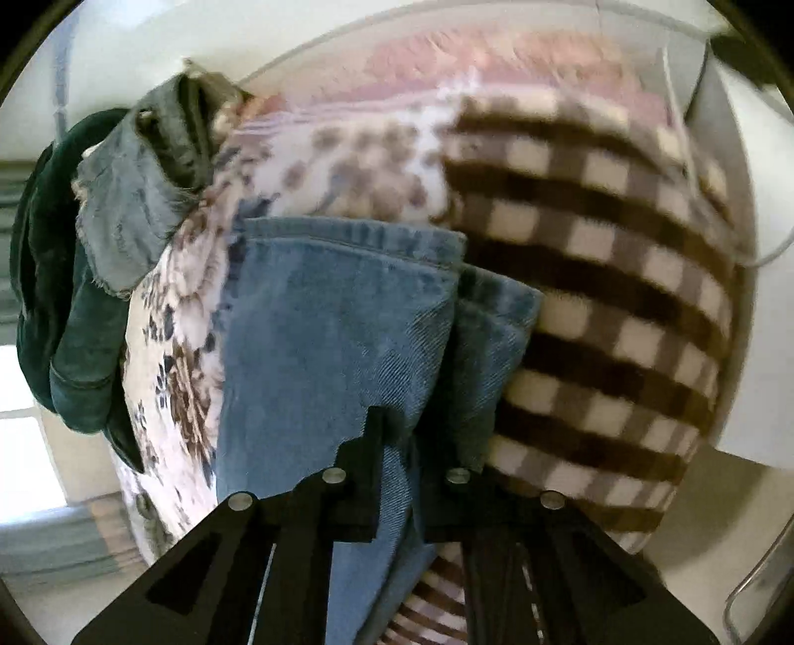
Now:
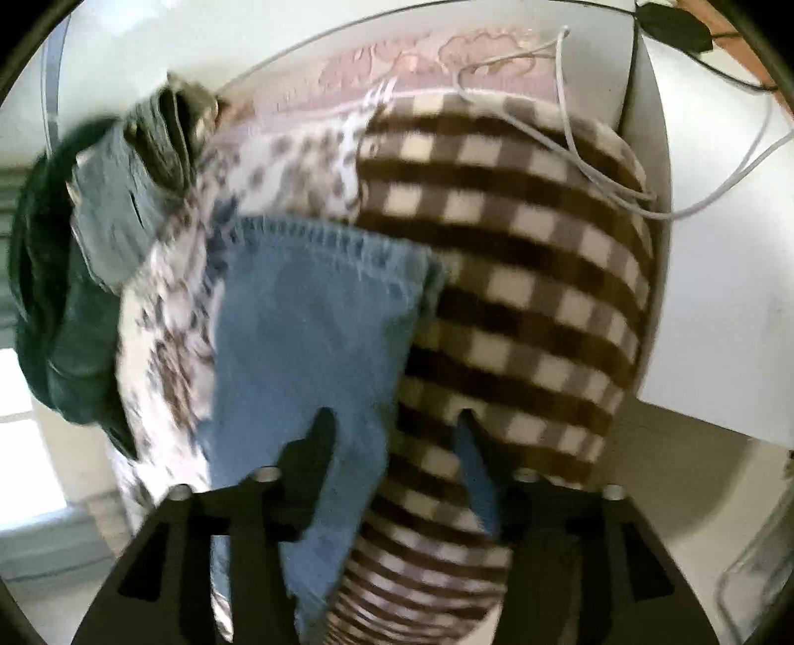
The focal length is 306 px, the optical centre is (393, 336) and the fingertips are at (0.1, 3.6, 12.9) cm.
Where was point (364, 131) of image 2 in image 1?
[450, 128]
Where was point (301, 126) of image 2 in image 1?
[352, 117]
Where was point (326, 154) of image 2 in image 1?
[394, 152]
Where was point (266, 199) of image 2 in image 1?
[309, 202]
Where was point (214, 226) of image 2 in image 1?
[237, 231]
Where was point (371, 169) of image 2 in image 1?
[467, 177]
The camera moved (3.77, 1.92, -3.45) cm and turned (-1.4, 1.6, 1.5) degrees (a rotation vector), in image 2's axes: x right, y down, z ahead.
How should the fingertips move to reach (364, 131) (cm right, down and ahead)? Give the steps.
In image 1: (450, 128)
Lens distortion: too large to triangulate
Depth by eye: about 15.1 cm
Right of the camera: about -1.7 cm
Down from the camera: about -12.1 cm
From the fingertips = (right, down, depth) - fingertips = (-1.7, -12.1, 15.1) - (0.1, 3.6, 12.9) = (-1.8, -15.7, 2.2) cm
Between the fingers? no
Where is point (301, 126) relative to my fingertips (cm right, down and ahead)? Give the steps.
In image 1: (352, 117)
Lens distortion: too large to triangulate
Depth by eye: about 18.6 cm
Right of the camera: about -7.0 cm
Down from the camera: about -16.1 cm
From the fingertips = (right, down, depth) - fingertips = (-7.0, -16.1, 18.6) - (0.1, 3.6, 12.9) = (-7.1, -19.7, 5.7) cm
Between the fingers? no
